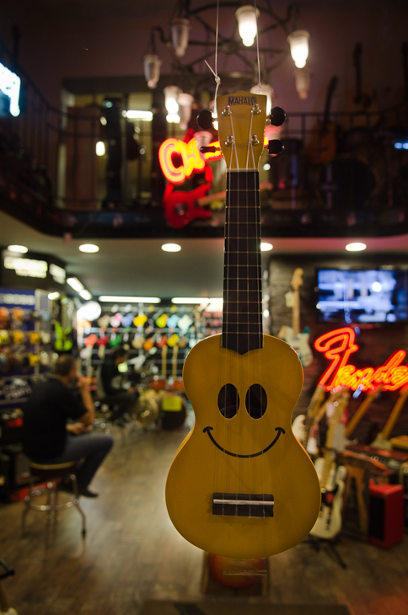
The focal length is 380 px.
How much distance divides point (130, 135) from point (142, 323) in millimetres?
5106

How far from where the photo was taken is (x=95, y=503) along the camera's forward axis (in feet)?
14.6

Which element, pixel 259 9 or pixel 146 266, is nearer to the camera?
pixel 259 9

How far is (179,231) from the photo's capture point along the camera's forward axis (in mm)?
4238

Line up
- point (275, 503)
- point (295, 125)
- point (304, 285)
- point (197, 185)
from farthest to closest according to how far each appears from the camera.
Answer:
point (304, 285)
point (197, 185)
point (295, 125)
point (275, 503)

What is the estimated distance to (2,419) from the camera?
4.57 m

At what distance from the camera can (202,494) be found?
0.87m

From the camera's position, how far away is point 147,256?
523 cm

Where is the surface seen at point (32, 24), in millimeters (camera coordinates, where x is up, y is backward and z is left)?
(1380, -1860, 837)

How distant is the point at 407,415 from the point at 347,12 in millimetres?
4886

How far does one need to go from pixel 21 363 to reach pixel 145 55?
175 inches

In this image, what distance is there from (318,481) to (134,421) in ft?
23.4

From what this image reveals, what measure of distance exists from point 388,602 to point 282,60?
13.2 ft

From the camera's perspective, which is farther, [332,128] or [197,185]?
[332,128]

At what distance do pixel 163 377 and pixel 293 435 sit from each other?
7470 millimetres

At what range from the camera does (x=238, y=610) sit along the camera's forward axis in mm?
1696

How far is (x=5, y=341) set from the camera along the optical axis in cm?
510

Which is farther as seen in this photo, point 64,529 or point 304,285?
point 304,285

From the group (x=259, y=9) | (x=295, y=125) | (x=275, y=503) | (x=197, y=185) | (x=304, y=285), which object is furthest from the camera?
(x=304, y=285)

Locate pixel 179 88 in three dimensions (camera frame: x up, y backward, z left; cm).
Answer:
(179, -313, 20)

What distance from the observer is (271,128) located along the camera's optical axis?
4.28ft

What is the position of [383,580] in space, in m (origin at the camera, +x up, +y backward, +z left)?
(-2.18, -3.05, -1.44)

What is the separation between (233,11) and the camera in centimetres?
190
